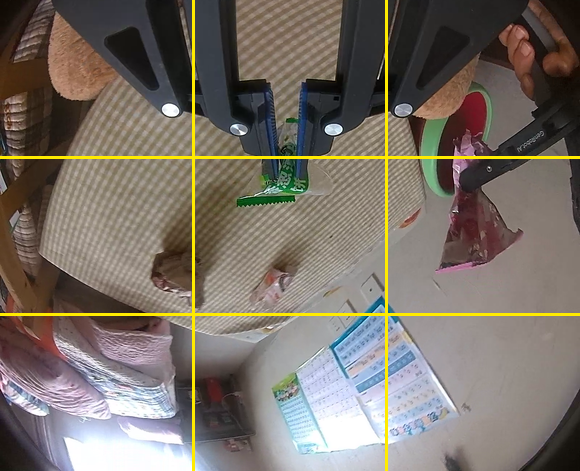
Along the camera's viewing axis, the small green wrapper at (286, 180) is 11.7cm out.
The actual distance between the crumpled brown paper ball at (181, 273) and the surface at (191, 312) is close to 16.5cm.
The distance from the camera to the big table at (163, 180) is 21.1cm.
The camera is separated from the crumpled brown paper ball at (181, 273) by 24.2cm.
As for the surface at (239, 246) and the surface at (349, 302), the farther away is the surface at (349, 302).
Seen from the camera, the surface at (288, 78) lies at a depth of 19.1cm.
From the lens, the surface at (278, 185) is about 11.9cm away.
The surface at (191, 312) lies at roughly 36.1cm from the camera.
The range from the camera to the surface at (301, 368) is 108.3cm.
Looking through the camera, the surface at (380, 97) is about 6.3cm away.
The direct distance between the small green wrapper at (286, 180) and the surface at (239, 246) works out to 20.8cm.
